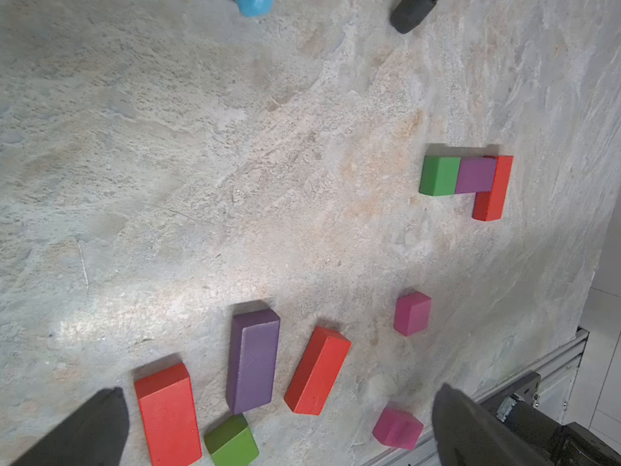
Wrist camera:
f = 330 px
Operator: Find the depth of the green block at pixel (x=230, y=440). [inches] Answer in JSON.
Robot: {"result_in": 8.5}
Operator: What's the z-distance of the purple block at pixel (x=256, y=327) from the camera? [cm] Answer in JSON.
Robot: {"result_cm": 20.7}
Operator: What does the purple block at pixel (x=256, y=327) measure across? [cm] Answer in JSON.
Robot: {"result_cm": 3.1}
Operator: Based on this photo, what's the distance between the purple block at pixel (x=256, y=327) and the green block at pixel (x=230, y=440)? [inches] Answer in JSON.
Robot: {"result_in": 2.9}
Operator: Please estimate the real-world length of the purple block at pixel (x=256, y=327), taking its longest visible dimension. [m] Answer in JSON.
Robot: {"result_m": 0.062}
